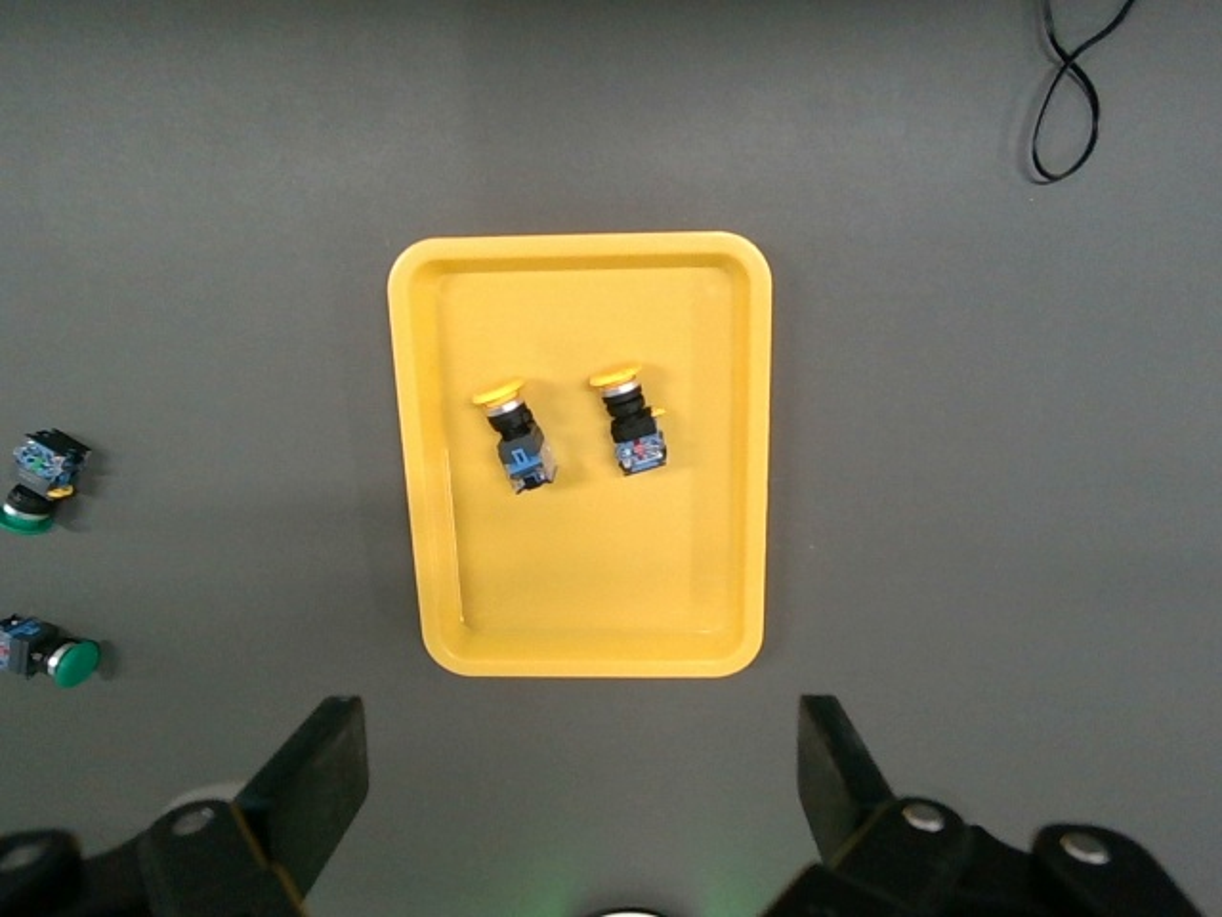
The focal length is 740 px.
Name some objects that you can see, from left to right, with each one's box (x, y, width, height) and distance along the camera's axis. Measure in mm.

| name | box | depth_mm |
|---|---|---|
| green push button switch | [48, 640, 51, 48] | 603 |
| yellow tray | [388, 233, 383, 443] | 588 |
| black cable | [1031, 0, 105, 183] | 478 |

